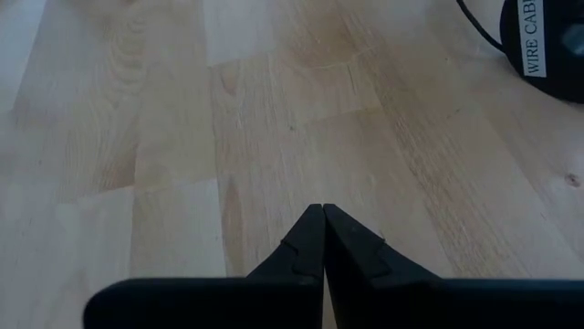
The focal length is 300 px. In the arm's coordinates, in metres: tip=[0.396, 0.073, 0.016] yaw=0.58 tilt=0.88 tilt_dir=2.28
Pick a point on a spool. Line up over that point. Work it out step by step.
Spool: at (547, 41)
Where the gripper would land: (327, 231)
Offset right in the picture ≈ 0.102 m
Offset up in the picture ≈ 0.073 m
Picture right, in the arm's axes = (cos(yaw), sin(yaw)) = (cos(0.58), sin(0.58)) = (0.836, 0.548)
Picture up, in the arm's axes = (-sin(yaw), cos(yaw)) = (-0.548, 0.836)
Move = offset right · picture right + offset up · picture up = 0.102 · (0.836, 0.548) + 0.073 · (-0.548, 0.836) = (0.045, 0.117) m
Target = tip + move = (0.396, 0.073) + (0.045, 0.117) = (0.441, 0.190) m
Length of the move = √(0.045² + 0.117²) = 0.125 m
Already lined up (within 0.02 m)? 0.125 ≥ 0.02, so no
